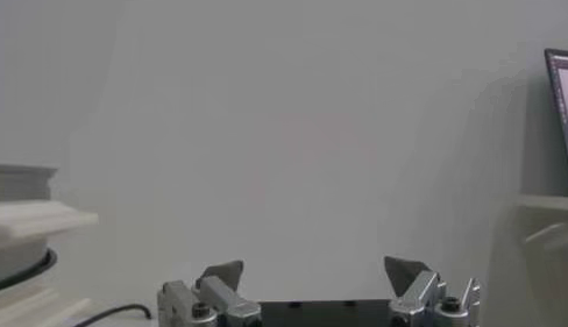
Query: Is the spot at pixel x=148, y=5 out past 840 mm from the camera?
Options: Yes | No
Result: No
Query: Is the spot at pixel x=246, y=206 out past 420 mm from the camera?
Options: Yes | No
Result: Yes
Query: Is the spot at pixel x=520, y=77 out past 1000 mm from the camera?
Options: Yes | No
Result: No
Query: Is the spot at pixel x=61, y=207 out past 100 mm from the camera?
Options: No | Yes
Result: Yes
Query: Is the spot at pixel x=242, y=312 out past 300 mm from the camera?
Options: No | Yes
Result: No
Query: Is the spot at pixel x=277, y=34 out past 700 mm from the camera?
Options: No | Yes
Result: No
